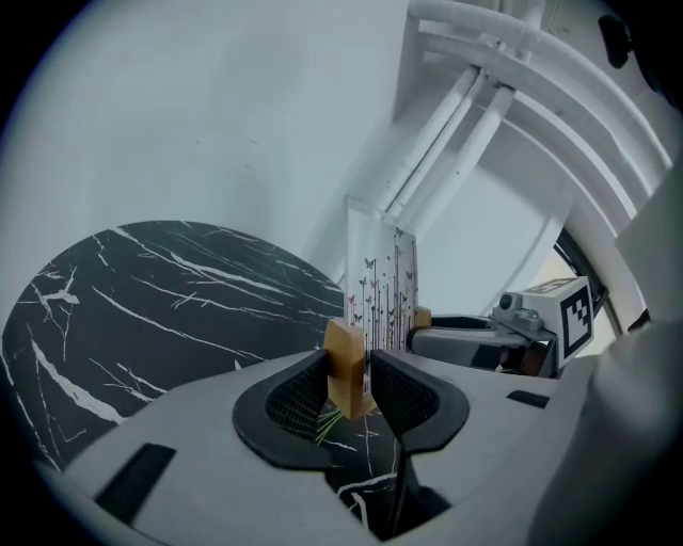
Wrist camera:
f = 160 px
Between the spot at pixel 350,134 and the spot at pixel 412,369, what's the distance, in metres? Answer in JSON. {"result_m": 0.870}
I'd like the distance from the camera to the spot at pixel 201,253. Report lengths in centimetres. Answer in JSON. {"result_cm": 31.3}
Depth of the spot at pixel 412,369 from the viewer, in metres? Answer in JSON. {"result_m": 0.074}
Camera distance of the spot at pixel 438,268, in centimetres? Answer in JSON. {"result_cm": 74.2}
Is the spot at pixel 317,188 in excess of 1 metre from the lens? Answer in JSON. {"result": false}
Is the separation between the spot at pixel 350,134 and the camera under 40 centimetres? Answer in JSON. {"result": false}
